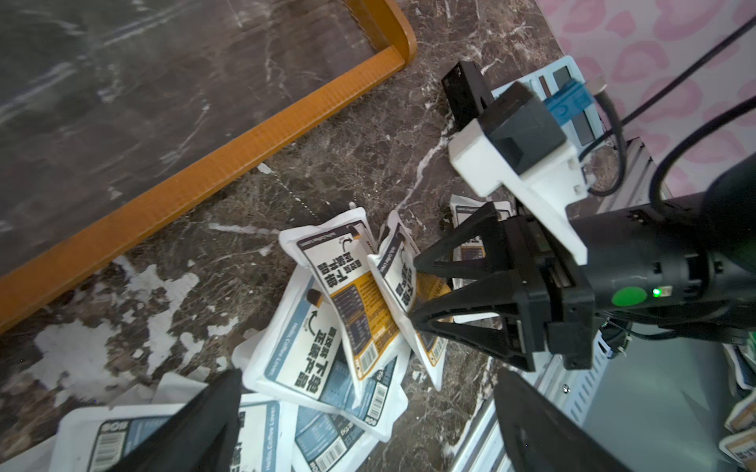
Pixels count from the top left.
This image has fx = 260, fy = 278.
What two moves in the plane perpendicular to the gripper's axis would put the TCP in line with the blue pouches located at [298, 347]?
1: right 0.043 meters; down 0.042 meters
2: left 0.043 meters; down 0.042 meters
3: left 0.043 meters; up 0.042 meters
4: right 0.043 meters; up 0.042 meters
2

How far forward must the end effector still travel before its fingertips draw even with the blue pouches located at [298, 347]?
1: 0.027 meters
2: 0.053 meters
2

